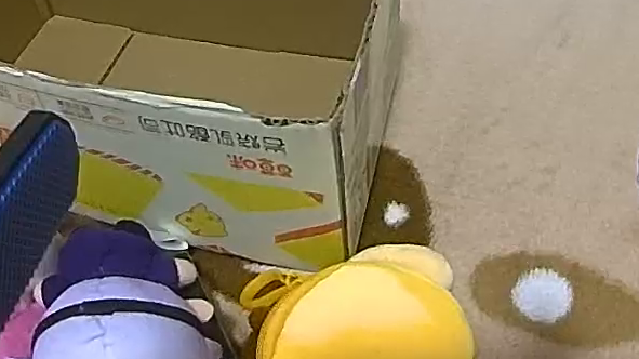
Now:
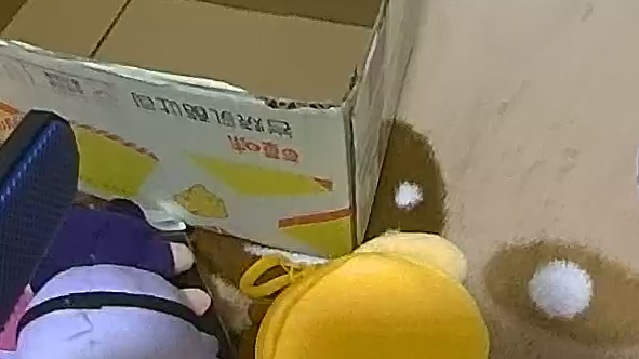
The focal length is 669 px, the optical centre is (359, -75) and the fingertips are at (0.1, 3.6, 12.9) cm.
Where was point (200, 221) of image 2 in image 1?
[201, 240]
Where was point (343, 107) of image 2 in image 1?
[331, 123]
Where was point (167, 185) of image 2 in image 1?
[170, 206]
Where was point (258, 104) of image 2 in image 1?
[255, 122]
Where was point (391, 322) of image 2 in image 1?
[382, 325]
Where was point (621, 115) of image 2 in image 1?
[597, 134]
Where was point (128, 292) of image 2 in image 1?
[136, 299]
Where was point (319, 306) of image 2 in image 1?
[314, 311]
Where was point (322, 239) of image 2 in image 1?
[316, 252]
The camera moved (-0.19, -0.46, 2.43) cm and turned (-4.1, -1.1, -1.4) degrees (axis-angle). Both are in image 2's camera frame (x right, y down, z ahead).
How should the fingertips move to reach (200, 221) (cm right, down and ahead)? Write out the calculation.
Match in image 1: (201, 240)
Lens distortion: too large to triangulate
Depth by eye ≈ 26.1 cm
Right of the camera ≈ -6.8 cm
Down from the camera ≈ 12.7 cm
Offset = (right, down, depth) - fingertips = (-6.8, 12.7, 26.1) - (0.1, 3.6, 12.9) = (-6.9, 9.1, 13.2) cm
Between the fingers? no
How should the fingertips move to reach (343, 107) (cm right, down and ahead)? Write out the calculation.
Match in image 1: (331, 123)
Lens distortion: small
Corrected for the turn = (331, 123) rotated by (4.1, 1.1, 1.4) degrees = (340, 71)
Parallax in y = 71 - 107 = -36 px
Pixels from centre = 71 - (-75) = 146 px
Depth = (focal length * move down - pixels from centre * move ahead) / parallax = (669 * (-0.46) - 146 * 2.43) / (-36) = (-307.74 - 354.78) / (-36) = -662.52 / (-36) = 18.4 cm
Right of the camera ≈ -0.5 cm
Down from the camera ≈ 5.2 cm
Offset = (right, down, depth) - fingertips = (-0.5, 5.2, 18.4) - (0.1, 3.6, 12.9) = (-0.6, 1.6, 5.5) cm
Between the fingers? no
